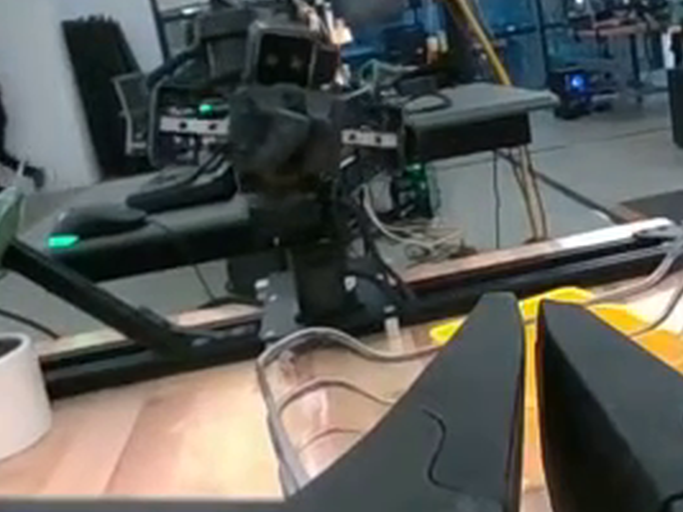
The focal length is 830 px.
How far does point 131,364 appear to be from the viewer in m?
0.769

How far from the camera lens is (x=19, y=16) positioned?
4.845 metres

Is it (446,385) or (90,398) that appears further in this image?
(90,398)

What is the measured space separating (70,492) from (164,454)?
64 mm

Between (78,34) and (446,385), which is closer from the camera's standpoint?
(446,385)

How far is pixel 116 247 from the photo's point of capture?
3.362 ft

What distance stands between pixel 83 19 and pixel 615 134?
3184 mm

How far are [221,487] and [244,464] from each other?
0.091 feet

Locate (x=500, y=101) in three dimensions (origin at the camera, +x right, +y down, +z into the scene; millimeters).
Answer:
(245, -238, 1241)

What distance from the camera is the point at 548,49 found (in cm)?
502.2

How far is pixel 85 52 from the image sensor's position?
4770 mm

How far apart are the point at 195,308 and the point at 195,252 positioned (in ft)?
0.339

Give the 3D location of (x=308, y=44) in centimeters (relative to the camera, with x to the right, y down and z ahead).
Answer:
(-2.4, -16.3, 63.4)

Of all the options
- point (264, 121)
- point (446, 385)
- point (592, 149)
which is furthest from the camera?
point (592, 149)

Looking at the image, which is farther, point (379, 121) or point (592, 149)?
point (592, 149)

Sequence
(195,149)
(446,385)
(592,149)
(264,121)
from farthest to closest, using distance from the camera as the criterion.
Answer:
1. (592,149)
2. (195,149)
3. (264,121)
4. (446,385)

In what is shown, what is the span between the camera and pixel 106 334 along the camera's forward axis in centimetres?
85.4

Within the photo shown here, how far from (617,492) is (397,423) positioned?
2.0 cm

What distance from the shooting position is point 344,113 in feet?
2.044

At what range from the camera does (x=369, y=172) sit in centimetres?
65.3

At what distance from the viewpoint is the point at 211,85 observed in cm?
65.4

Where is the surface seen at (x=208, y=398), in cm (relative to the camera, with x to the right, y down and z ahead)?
(-10.4, 11.3, 70.9)

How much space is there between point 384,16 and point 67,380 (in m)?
0.726
